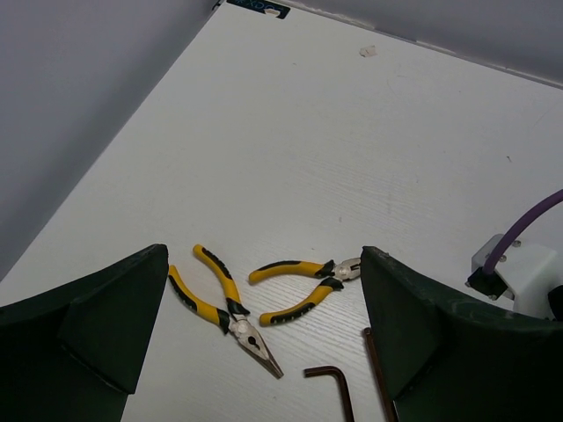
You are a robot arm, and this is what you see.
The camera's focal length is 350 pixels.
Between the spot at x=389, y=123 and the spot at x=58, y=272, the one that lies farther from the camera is the spot at x=389, y=123.
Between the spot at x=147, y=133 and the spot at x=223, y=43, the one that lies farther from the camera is the spot at x=223, y=43.
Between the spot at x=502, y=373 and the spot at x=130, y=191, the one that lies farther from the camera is the spot at x=130, y=191.
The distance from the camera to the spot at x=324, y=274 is 38.2 centimeters.
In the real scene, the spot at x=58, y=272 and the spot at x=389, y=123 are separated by 46.1 centimeters, point to point.
